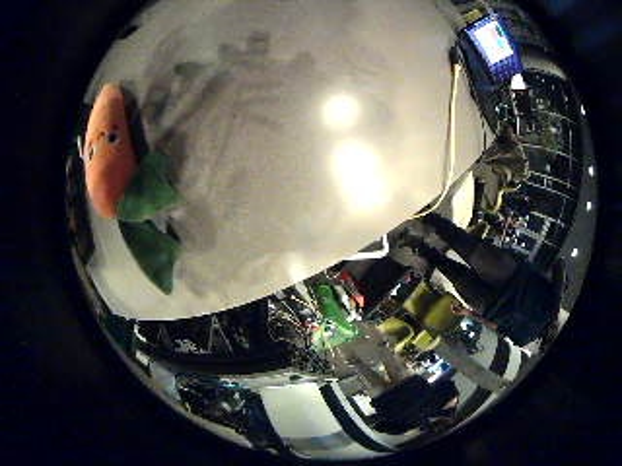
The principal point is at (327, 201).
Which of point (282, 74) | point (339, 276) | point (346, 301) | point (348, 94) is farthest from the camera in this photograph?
point (339, 276)

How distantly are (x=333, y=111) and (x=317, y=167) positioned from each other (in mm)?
51

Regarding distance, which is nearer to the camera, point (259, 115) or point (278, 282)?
point (259, 115)

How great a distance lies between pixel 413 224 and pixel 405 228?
115 mm

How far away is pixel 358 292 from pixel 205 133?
1134mm

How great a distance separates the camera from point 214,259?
10.3 centimetres

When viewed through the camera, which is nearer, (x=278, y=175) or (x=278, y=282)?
(x=278, y=175)

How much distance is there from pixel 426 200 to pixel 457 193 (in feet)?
3.80

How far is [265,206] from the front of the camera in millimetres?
112

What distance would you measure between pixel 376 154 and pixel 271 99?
0.353 ft

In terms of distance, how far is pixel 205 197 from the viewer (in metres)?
0.09

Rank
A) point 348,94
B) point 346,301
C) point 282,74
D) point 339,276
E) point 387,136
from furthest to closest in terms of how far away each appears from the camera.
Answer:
point 339,276
point 346,301
point 387,136
point 348,94
point 282,74

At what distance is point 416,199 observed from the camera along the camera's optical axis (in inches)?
7.11

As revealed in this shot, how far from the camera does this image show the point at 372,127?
132 millimetres

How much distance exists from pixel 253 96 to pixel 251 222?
0.10 metres

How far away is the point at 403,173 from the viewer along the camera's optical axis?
0.16m

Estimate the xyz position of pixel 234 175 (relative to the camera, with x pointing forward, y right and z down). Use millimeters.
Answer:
(98, -73, -14)

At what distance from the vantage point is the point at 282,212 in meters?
0.12

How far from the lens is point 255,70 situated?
0.08 m

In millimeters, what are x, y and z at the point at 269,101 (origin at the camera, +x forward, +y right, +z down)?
(94, -46, -71)

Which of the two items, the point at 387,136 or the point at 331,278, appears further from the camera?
the point at 331,278

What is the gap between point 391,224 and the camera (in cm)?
17.1

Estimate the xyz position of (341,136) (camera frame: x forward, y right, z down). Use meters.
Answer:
(0.122, 0.010, -0.051)
